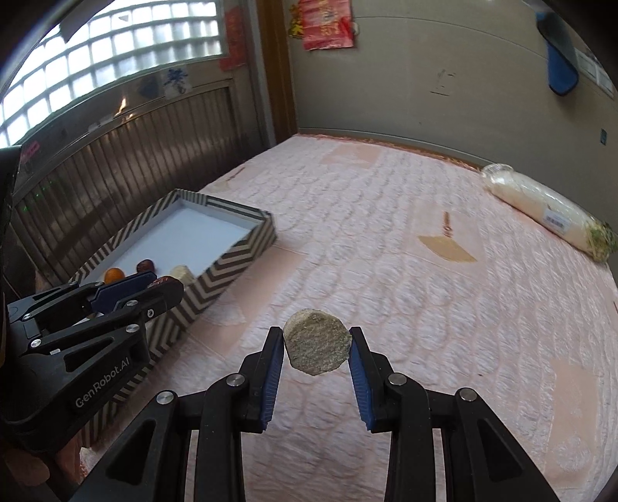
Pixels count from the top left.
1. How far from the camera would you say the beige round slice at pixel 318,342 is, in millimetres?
109 millimetres
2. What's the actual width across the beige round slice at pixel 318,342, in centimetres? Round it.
3 centimetres
